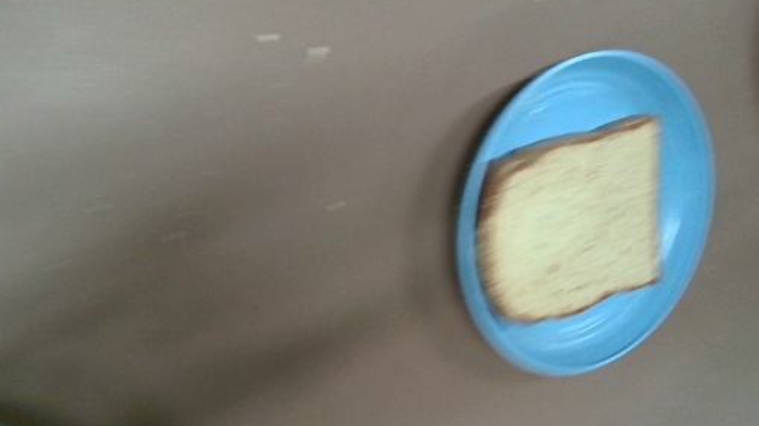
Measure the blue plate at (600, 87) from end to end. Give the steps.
True span ≈ 20.6 cm
Edge pixels: (510, 361), (660, 62)
Span in the image = √((660 − 510)² + (361 − 62)²) = 335 px
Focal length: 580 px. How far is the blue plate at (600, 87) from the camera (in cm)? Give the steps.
Distance from the camera = focal length × true span ÷ span in the image = 580 × 20.6 ÷ 335 = 35.7 cm
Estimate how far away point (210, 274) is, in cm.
28.6
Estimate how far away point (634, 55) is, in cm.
34.3
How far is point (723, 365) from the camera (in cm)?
49.0
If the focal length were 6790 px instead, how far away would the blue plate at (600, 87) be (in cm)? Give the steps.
Distance from the camera = focal length × true span ÷ span in the image = 6790 × 20.6 ÷ 335 = 417.5 cm
